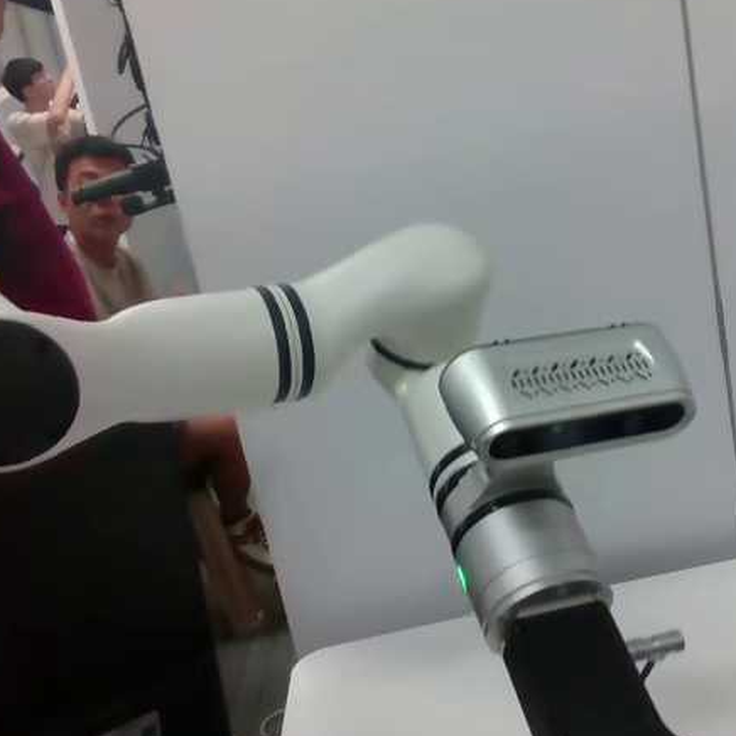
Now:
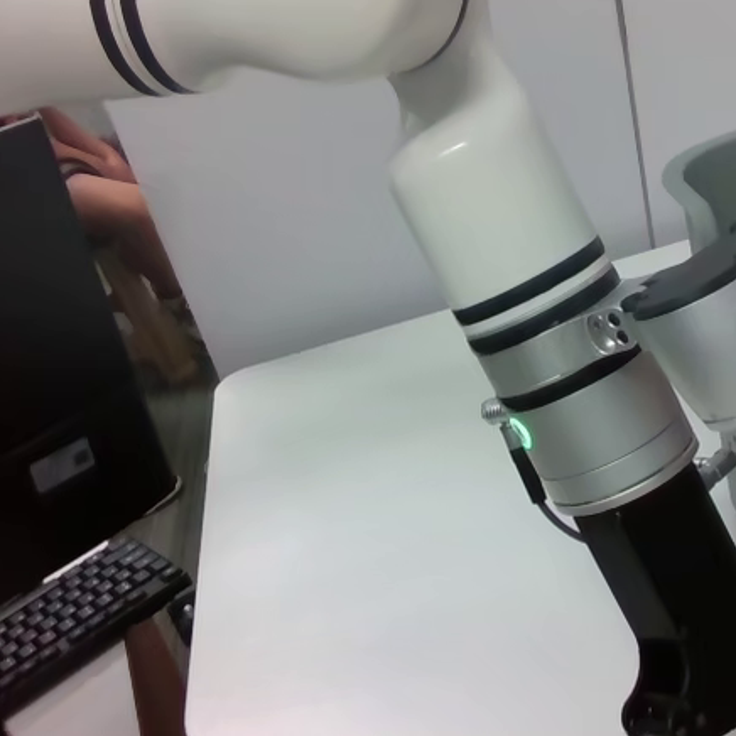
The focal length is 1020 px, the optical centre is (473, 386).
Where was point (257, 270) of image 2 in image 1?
[348, 548]
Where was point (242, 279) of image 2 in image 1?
[332, 555]
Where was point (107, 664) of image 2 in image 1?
out of view
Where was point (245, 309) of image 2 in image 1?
[332, 586]
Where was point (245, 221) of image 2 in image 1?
[343, 499]
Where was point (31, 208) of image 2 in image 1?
[141, 478]
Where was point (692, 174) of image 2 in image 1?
out of view
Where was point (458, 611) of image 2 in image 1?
out of view
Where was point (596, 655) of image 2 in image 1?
out of view
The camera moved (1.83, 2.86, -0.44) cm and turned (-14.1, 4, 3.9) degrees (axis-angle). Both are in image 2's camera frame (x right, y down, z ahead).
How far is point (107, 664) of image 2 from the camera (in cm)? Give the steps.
Match in image 1: out of view, so can't triangulate
Estimated depth ≈ 88.4 cm
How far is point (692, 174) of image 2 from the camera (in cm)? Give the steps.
Match in image 1: out of view, so can't triangulate
Estimated depth ≈ 48.0 cm
